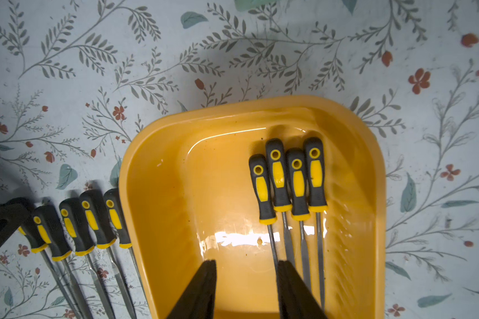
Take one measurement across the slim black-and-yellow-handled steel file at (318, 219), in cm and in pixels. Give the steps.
Actual size: about 15.8 cm
Edge pixels: (312, 137), (325, 296)
Apparent size = sqrt((325 - 312)^2 + (296 - 137)^2) = 160 px
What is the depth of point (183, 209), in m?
0.185
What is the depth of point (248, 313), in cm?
21.1
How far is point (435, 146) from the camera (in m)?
0.160
